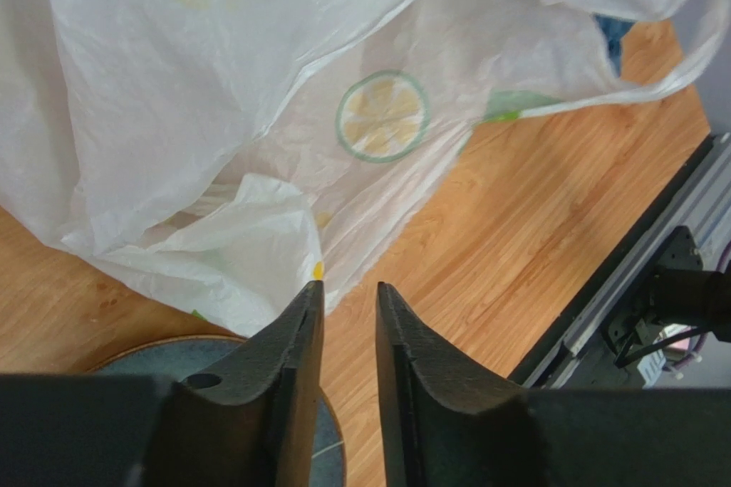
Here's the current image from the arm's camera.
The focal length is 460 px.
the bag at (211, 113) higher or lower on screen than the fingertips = higher
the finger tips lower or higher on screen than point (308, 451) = higher
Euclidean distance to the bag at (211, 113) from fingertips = 10 cm
